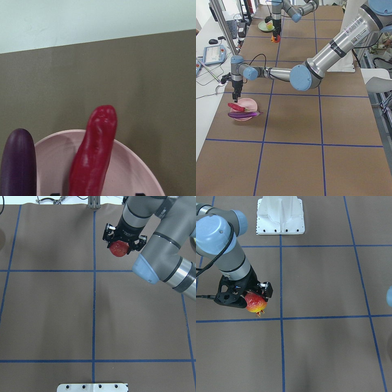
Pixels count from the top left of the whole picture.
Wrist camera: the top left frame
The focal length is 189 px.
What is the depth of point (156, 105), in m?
0.233
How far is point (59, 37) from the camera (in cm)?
42.0
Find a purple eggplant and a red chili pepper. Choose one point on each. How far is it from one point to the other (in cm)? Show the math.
Purple eggplant: pixel (17, 163), depth ≈ 20.0 cm
Red chili pepper: pixel (94, 154), depth ≈ 20.7 cm
Gap in the image plane ≈ 8.2 cm
Depth gap = 20.7 - 20.0 = 0.7 cm
Straight-line distance = √(gap in the image plane² + depth gap²) = √(8.2² + 0.7²) = 8.2 cm
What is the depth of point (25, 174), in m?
0.201
